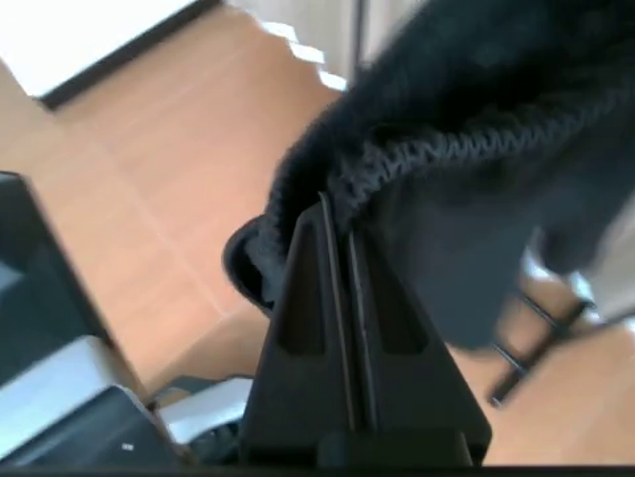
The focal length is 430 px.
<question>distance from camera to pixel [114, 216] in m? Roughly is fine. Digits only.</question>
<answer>1.4</answer>
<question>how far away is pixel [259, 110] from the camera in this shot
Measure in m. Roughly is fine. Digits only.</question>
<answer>1.6</answer>
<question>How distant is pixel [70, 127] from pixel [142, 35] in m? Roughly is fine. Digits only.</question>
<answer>0.5</answer>
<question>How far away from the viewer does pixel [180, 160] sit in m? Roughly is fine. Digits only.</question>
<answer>1.5</answer>
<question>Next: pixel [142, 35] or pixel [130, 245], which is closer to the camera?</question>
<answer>pixel [130, 245]</answer>
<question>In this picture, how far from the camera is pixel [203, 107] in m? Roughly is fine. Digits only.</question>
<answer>1.6</answer>
